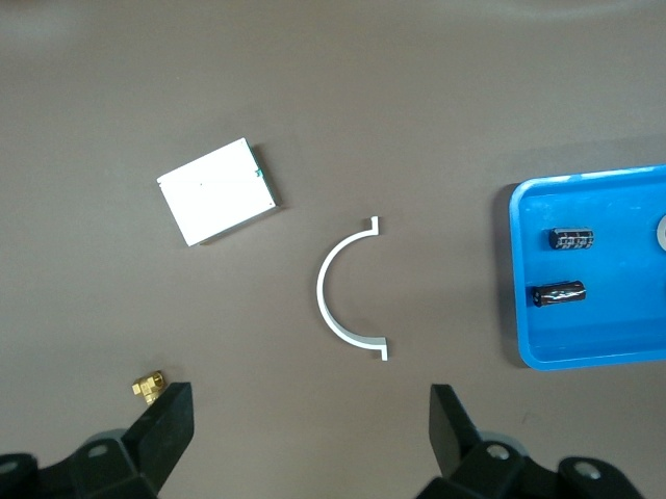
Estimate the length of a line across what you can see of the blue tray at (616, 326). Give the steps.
Actual size ~ 25.9 cm
Opposite edges: (586, 174), (599, 363)
Size in the image = sqrt((599 - 586)**2 + (363 - 174)**2) = 189 px
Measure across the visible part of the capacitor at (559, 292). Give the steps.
Actual size ~ 6.8 cm
Opposite edges: (532, 297), (585, 289)
Size in the image = sqrt((585 - 532)**2 + (297 - 289)**2) = 54 px
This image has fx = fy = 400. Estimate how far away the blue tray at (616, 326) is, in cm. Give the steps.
Distance = focal length * actual size / size in the image = 400 * 25.9 / 189 = 54.8 cm
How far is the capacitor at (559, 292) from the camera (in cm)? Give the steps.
Distance = focal length * actual size / size in the image = 400 * 6.8 / 54 = 50.4 cm
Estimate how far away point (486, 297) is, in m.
0.57
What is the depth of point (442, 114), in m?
0.56
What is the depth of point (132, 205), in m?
0.57
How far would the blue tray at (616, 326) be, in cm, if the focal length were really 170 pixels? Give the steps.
Distance = focal length * actual size / size in the image = 170 * 25.9 / 189 = 23.3 cm
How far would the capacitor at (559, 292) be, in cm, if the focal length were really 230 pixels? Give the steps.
Distance = focal length * actual size / size in the image = 230 * 6.8 / 54 = 29.0 cm
